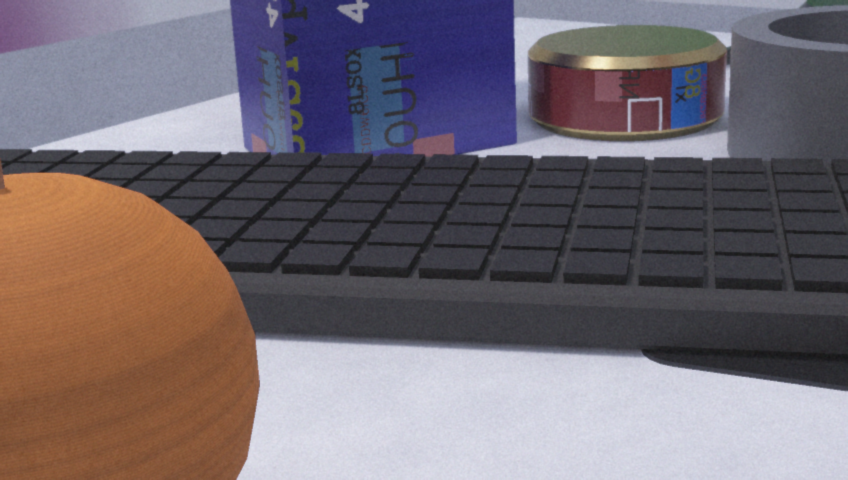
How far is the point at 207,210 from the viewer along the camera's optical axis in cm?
38.1

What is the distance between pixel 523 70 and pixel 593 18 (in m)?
4.553

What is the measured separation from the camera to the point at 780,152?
0.431 m

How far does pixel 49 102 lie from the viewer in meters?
3.988

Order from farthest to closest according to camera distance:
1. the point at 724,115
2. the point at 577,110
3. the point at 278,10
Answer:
the point at 724,115
the point at 577,110
the point at 278,10

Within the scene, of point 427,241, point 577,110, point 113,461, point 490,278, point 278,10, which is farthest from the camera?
point 577,110

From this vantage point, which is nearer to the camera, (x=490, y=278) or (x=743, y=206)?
(x=490, y=278)

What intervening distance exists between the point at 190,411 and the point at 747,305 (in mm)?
154

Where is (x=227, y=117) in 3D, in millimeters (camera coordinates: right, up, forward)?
(-93, 58, 573)

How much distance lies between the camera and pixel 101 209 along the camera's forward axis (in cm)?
20.1

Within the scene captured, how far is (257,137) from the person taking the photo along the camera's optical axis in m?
0.496

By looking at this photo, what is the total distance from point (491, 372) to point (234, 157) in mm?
170

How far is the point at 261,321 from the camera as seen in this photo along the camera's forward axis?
32.3 cm

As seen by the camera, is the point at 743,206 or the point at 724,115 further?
the point at 724,115

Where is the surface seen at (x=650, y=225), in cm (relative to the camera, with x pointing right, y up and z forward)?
(6.4, 0.4, 34.2)

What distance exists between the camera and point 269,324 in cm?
32.2

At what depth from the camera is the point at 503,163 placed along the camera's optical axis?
16.10 inches

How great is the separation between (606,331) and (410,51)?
7.78 inches

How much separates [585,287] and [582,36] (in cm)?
25.1

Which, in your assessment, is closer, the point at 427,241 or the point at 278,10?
the point at 427,241

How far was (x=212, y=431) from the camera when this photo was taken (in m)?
0.199

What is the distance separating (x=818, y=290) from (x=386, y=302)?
0.108 m

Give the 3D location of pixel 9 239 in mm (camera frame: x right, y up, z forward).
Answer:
(-65, 0, 188)
